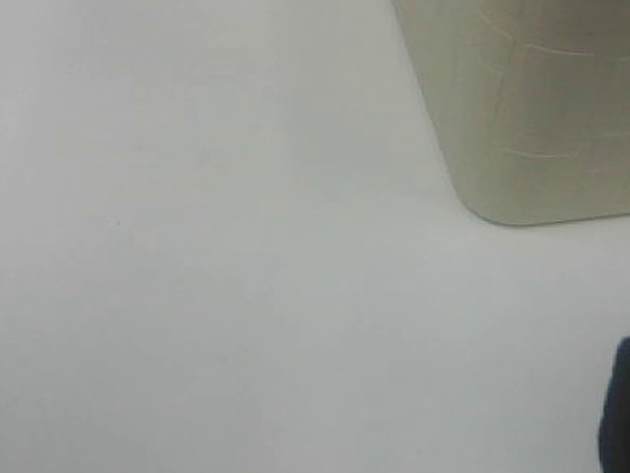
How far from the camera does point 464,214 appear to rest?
444 mm

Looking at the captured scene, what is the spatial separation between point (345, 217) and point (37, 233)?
0.548 ft

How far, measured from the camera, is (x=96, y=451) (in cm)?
36.2

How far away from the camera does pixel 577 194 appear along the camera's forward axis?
41.3 centimetres

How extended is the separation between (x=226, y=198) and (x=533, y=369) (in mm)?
184

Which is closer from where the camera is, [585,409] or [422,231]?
[585,409]

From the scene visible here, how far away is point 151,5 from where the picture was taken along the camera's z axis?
21.51 inches

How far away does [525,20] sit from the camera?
318mm

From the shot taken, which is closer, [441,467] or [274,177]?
[441,467]

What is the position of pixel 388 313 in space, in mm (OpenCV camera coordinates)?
(37, 38, 406)

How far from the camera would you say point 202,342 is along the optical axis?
0.394 metres

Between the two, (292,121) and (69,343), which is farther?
(292,121)

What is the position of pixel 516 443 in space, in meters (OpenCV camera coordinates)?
(0.090, 0.092, 0.369)

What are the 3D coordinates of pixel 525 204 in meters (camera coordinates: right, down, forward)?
(0.107, -0.017, 0.416)

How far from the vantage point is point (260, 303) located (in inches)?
16.05

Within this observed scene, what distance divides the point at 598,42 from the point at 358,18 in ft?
0.817

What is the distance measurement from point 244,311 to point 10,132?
0.190 metres

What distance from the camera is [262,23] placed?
53.7 centimetres

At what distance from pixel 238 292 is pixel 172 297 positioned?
3.3cm

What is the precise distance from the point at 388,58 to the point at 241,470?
0.282 m

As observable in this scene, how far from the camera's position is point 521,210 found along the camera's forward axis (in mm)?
420
